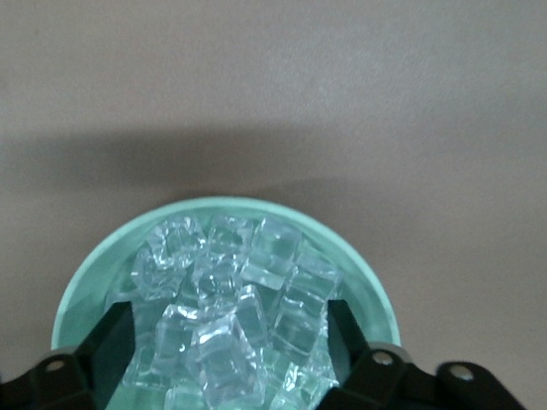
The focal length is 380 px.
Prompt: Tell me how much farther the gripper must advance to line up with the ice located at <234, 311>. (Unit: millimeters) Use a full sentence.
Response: Measured along the approach axis, the fingertips are short of the ice located at <234, 311> by 10 mm.

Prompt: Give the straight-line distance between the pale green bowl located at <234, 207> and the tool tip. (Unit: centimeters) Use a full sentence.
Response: The separation between the fingertips and the pale green bowl located at <234, 207> measures 4.9 cm.

